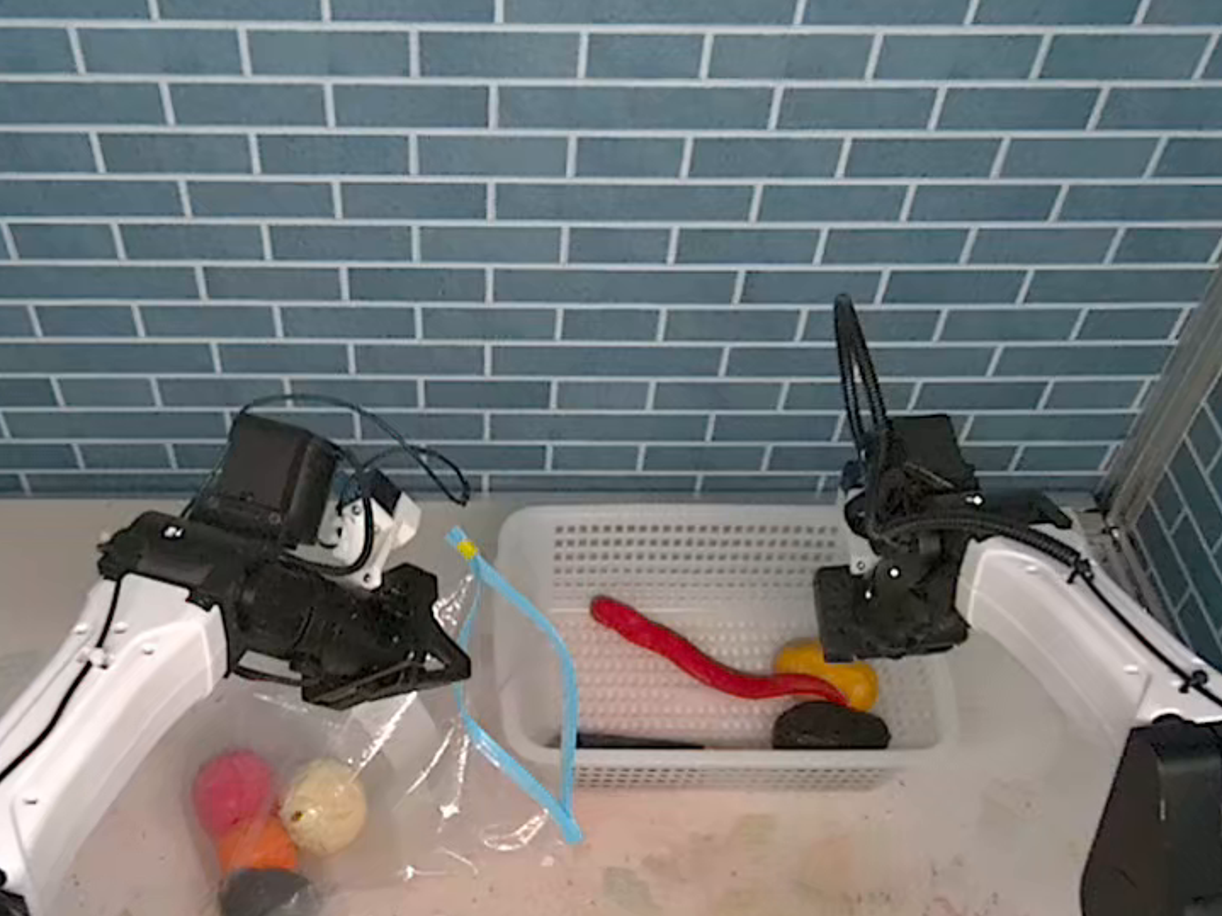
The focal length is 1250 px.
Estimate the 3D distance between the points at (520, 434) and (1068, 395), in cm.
51.8
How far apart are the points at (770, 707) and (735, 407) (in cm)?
30.1
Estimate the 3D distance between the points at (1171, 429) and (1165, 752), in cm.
77.9
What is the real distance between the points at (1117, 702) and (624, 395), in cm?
65.7
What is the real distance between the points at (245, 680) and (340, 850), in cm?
26.3
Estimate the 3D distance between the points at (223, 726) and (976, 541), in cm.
56.8
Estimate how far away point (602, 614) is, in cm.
111.9
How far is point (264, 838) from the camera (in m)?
0.881
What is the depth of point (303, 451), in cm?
69.6
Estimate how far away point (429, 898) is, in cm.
96.3
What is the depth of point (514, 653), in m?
0.986
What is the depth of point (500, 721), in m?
0.948
